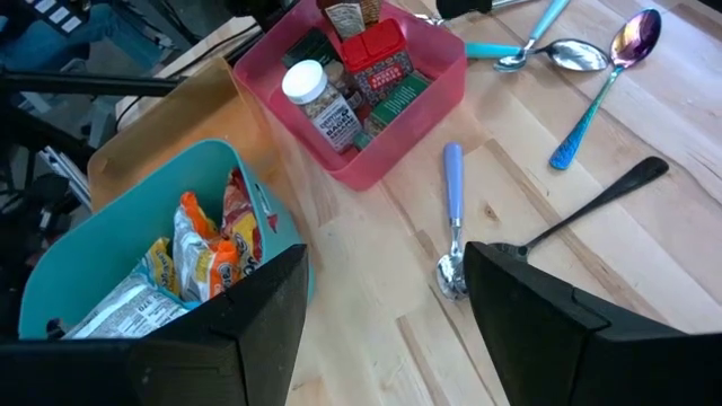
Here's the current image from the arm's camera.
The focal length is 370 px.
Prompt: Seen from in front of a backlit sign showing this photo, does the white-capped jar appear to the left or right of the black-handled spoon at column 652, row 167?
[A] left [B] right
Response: [A] left

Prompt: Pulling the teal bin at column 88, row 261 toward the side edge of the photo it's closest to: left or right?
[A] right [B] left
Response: [B] left

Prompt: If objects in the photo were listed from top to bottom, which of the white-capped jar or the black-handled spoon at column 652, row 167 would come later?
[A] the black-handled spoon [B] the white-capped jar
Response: [A] the black-handled spoon

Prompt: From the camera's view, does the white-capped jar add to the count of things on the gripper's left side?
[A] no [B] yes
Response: [B] yes

